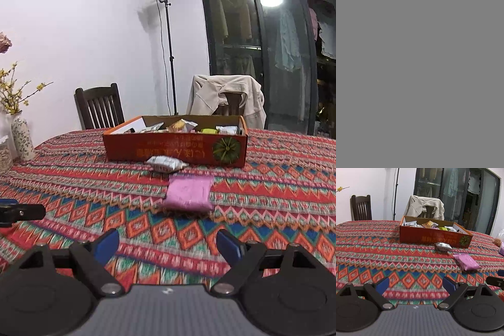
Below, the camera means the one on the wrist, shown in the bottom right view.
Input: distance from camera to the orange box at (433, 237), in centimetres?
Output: 37.9 cm.
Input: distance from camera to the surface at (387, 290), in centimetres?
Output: 18.2 cm.
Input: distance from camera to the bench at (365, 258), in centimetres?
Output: 25.9 cm.
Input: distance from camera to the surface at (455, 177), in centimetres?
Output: 187.5 cm.
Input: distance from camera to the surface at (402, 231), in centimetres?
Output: 35.3 cm.
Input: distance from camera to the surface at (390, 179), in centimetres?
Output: 142.5 cm.
